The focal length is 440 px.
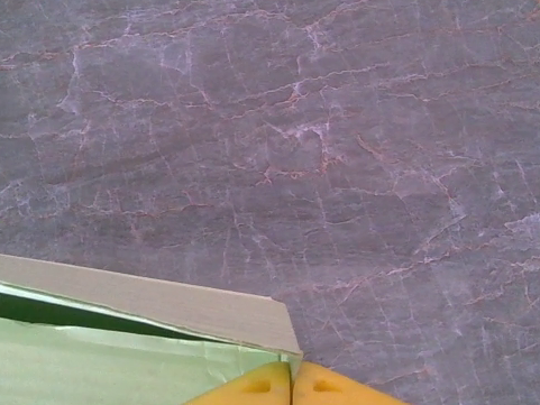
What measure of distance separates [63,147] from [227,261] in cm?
11.7

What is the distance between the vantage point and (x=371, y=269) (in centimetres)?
21.7

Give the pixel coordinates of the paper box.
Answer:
(62,403)

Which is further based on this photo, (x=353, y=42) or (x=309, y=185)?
(x=353, y=42)

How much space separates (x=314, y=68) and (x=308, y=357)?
16.6 cm

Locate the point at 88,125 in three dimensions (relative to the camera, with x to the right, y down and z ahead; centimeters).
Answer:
(-10.5, -4.4, 25.9)

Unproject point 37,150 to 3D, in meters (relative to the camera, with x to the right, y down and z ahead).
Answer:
(-0.131, -0.029, 0.254)

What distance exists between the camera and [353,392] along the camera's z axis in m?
0.075

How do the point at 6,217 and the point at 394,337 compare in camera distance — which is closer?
the point at 394,337

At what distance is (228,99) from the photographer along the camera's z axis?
261mm

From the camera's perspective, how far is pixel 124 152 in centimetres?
25.1

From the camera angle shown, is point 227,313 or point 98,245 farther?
point 98,245

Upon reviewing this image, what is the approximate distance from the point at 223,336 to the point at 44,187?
189 millimetres

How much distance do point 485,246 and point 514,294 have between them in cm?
2.7

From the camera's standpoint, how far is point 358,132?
0.813 ft

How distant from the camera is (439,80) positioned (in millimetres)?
259

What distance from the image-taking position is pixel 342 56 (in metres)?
0.269

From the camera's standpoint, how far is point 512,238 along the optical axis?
219 mm
